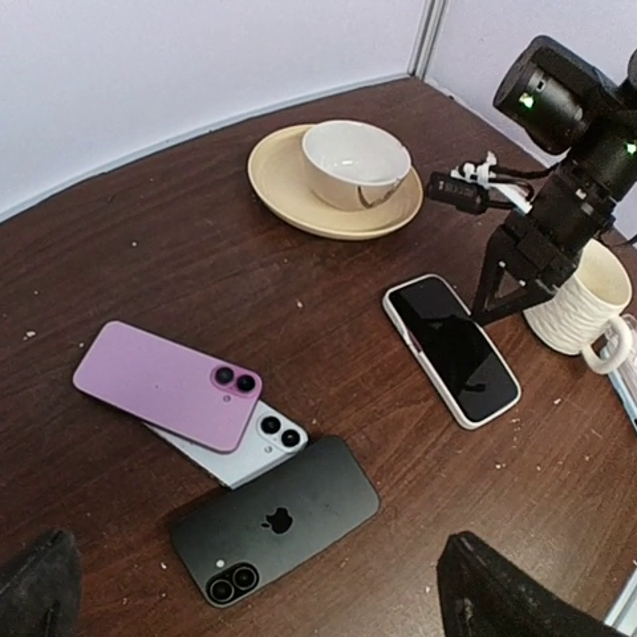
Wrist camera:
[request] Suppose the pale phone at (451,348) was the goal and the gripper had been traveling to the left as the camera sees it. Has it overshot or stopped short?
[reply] overshot
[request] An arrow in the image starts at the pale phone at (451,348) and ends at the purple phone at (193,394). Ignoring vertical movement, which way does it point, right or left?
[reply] left
